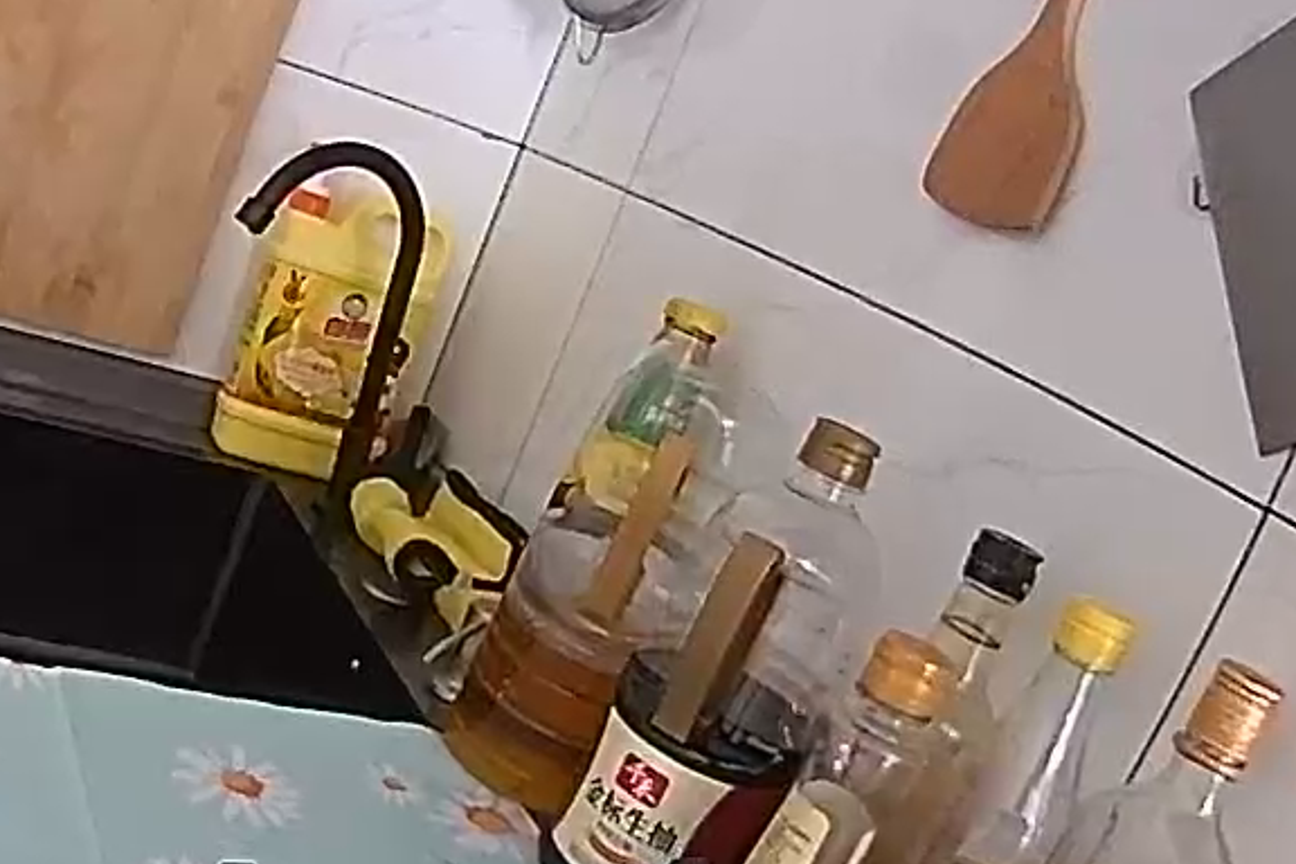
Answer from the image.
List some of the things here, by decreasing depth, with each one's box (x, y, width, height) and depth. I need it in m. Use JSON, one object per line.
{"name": "yellow oil jug", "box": [212, 171, 236, 306], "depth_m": 1.109}
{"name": "glass bottle", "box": [556, 297, 178, 218], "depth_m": 0.804}
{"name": "glass bottle", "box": [736, 416, 144, 329], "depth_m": 0.630}

